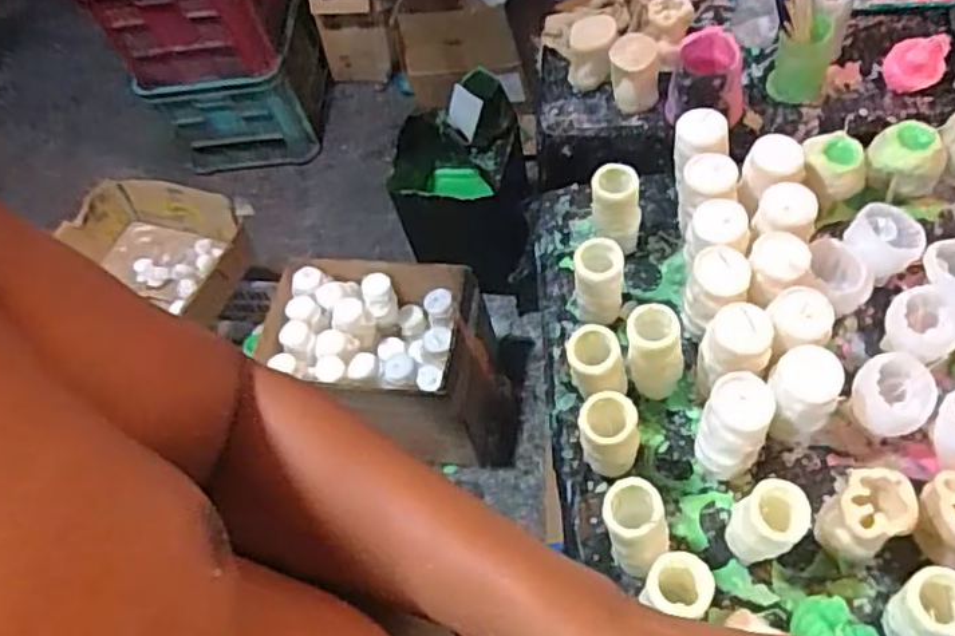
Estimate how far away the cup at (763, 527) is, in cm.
67.2
